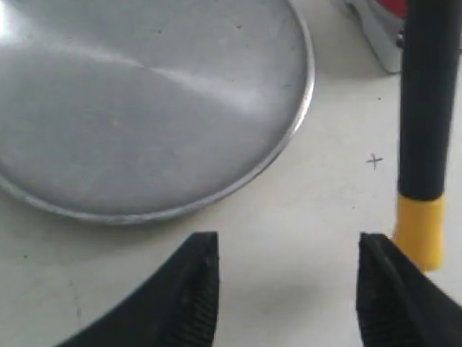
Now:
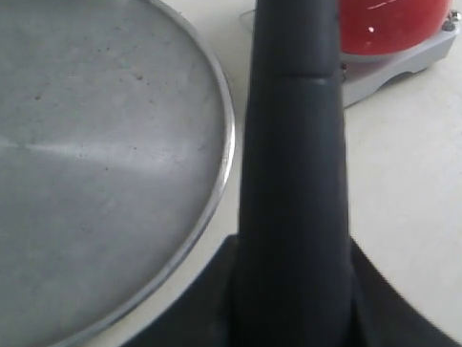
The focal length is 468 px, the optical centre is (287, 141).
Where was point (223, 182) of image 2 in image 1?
[303, 113]
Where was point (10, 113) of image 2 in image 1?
[139, 41]
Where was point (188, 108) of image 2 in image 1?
[276, 55]
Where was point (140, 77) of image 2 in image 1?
[239, 26]
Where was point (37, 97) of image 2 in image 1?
[159, 32]
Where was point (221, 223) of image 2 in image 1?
[295, 146]
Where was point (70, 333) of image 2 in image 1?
[184, 203]
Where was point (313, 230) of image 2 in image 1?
moved
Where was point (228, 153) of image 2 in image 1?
[308, 91]
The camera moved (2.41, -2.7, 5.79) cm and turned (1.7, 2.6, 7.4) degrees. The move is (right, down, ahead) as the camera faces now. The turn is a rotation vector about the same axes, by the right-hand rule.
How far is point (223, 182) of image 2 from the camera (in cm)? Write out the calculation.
In image 1: (303, 113)
Lens distortion: small
With the camera's turn undone = (303, 113) rotated by (-1.7, -2.6, -7.4) degrees = (279, 126)
Parallax in x = 279 - 223 = 56 px
Pixels from centre = 279 - 287 = -8 px
Depth = (focal length × move right - pixels from centre × move ahead) / parallax = (468 × 2.41 - (-8) × 5.79) / 56 = (1127.88 - (-46.32)) / 56 = 1174.2 / 56 = 21.0 cm
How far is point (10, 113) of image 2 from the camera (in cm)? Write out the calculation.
In image 1: (139, 41)
Lens distortion: small
With the camera's turn undone = (139, 41) rotated by (-1.7, -2.6, -7.4) degrees = (105, 75)
Parallax in x = 105 - 10 = 95 px
Pixels from centre = 105 - 287 = -182 px
Depth = (focal length × move right - pixels from centre × move ahead) / parallax = (468 × 2.41 - (-182) × 5.79) / 95 = (1127.88 - (-1053.78)) / 95 = 2181.66 / 95 = 23.0 cm
